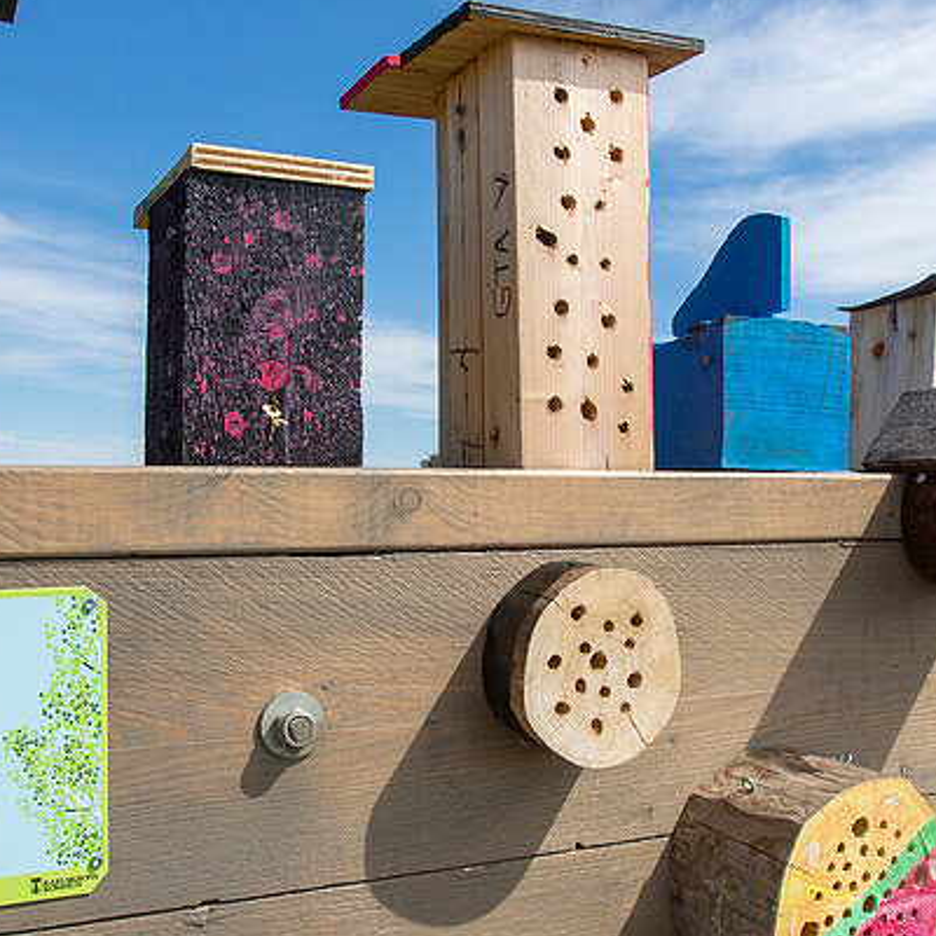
Judging by eye, the blue wooden block at (749, 396) is 116.7 centimeters from the camera.
In reality, the blue wooden block at (749, 396) is 17.2 centimeters wide.
